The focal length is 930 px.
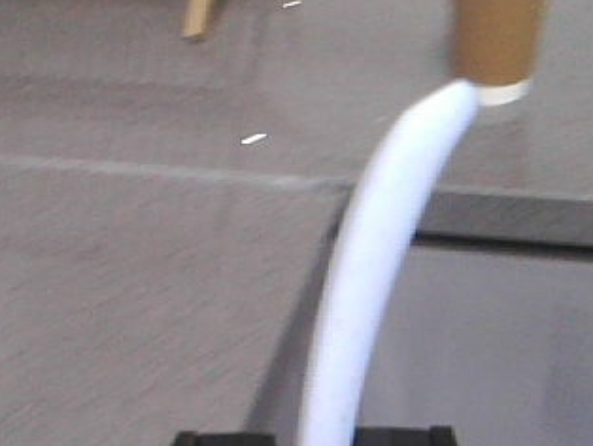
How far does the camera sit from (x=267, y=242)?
2.049 ft

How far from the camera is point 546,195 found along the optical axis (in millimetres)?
648

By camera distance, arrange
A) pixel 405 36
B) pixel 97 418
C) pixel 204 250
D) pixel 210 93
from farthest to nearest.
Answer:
pixel 405 36, pixel 210 93, pixel 204 250, pixel 97 418

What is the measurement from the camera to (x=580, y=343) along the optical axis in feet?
2.311

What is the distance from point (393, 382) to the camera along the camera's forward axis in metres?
0.764

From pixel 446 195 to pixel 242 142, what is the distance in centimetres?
17.9

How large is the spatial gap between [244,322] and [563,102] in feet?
1.157

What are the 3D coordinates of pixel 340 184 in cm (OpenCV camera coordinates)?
(3.2, -2.8, 67.2)

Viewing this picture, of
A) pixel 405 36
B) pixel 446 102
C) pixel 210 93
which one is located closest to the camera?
pixel 446 102

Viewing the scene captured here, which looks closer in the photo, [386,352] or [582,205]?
[582,205]

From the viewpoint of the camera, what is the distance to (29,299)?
1.922 feet

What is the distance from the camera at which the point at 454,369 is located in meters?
0.745

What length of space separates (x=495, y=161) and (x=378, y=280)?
594mm

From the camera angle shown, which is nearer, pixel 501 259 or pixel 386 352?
pixel 501 259

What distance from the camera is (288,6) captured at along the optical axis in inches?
37.89

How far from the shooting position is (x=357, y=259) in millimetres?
111

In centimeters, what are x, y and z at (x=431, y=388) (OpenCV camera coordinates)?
(11.1, 13.6, 76.1)

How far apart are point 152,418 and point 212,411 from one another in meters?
0.032

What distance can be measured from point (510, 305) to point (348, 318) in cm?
61.2

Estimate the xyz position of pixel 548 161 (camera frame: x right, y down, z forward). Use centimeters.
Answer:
(18.4, -4.4, 68.2)

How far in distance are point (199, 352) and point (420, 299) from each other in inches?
9.26

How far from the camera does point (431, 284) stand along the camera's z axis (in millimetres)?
704

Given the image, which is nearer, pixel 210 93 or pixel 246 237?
pixel 246 237
